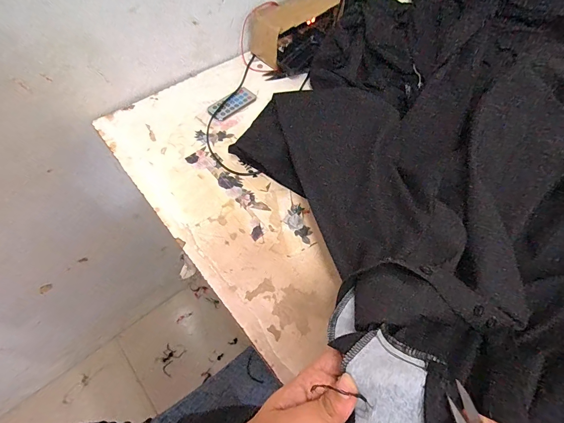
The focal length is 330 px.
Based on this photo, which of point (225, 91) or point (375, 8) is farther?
point (375, 8)

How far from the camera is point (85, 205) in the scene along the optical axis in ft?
2.11

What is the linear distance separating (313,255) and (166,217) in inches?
8.25

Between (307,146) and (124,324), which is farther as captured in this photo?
(124,324)

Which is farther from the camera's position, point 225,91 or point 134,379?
point 134,379

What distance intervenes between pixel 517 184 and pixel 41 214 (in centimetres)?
76.1

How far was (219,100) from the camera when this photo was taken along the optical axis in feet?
1.85

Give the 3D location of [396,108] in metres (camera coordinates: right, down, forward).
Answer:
(0.182, -0.163, 0.519)

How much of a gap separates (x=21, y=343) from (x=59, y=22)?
0.78 meters

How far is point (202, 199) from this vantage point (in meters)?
0.47

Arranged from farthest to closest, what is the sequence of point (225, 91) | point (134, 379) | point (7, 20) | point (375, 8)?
point (134, 379), point (375, 8), point (225, 91), point (7, 20)

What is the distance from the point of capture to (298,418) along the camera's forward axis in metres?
0.21

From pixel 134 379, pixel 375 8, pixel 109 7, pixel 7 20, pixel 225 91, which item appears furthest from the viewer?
pixel 134 379

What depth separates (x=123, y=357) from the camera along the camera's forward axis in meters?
1.05

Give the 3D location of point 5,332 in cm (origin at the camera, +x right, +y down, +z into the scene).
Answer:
(-63.5, 27.8, 75.1)

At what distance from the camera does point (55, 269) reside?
0.70 metres

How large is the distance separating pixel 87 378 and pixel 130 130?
0.89 m

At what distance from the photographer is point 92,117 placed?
1.744 feet

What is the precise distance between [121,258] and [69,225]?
204 mm

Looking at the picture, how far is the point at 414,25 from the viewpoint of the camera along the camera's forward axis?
634 mm

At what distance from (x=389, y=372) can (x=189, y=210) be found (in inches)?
13.30

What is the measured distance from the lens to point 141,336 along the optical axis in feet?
3.52

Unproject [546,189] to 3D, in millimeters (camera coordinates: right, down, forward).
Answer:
(329, -27, 406)
